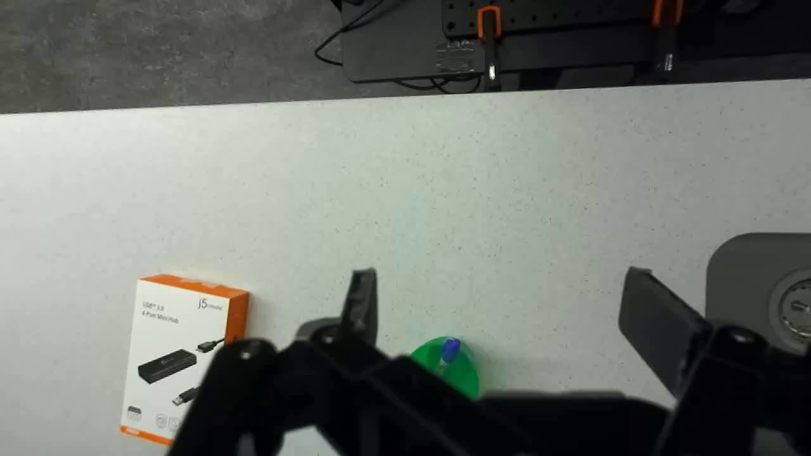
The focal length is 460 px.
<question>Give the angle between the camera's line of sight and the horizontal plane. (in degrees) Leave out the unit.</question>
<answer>78</answer>
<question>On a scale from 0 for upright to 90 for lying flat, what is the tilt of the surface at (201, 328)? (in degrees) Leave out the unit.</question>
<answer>89</answer>
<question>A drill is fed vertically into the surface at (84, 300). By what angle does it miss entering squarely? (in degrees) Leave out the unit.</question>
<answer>0</answer>
